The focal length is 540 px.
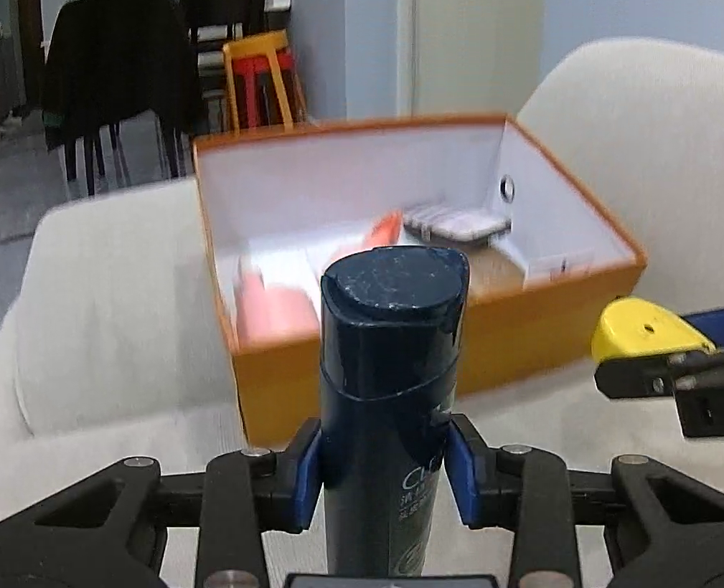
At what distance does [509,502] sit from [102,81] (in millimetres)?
2155

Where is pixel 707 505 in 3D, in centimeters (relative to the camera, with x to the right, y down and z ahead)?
(5.7, 3.5, 7.1)

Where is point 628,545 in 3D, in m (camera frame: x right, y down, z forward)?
(0.044, 0.042, 0.075)

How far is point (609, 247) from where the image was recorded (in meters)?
0.371

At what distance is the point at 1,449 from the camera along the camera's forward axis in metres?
0.356

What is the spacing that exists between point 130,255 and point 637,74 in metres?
0.562

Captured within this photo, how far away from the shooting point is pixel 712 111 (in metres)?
0.413

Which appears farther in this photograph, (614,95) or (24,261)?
(24,261)

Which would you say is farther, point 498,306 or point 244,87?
point 244,87

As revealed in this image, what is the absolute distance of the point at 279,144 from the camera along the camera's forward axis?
1.363 feet

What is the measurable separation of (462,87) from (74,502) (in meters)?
2.108

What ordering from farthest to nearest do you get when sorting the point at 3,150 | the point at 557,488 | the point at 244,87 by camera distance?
the point at 3,150
the point at 244,87
the point at 557,488

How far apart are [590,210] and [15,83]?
19.774 ft

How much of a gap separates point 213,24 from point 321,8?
0.684 meters

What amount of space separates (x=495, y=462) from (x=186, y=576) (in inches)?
9.16

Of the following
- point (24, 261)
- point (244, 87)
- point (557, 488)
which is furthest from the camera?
point (244, 87)

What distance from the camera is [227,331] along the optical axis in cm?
26.9

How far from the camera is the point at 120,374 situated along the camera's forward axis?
0.411m

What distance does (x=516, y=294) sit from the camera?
30.4cm

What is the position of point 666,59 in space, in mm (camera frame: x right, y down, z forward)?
(330, -262, 481)

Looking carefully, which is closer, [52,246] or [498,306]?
[498,306]

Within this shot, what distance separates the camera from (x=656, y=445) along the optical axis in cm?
32.5

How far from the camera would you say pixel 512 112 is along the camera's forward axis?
2.084 meters
